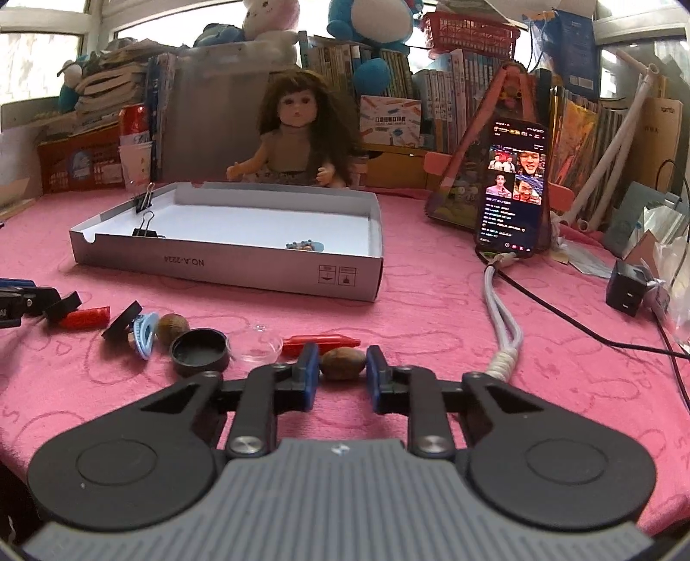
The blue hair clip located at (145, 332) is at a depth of 159 mm.
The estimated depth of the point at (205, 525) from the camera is 34 mm.
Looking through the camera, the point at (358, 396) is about 147 mm away.
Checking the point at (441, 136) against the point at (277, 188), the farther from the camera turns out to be the point at (441, 136).
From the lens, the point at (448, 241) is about 379 mm away.
